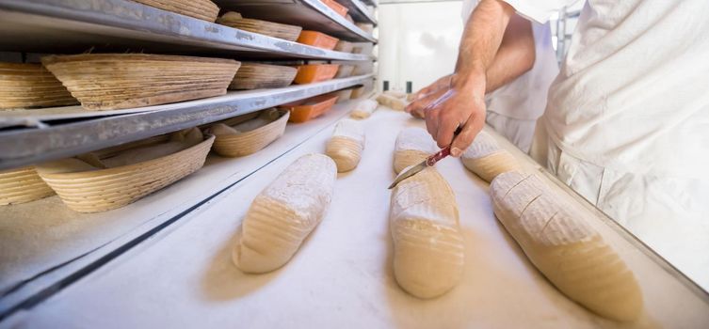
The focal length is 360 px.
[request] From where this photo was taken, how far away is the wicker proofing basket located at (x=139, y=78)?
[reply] 63.7 cm
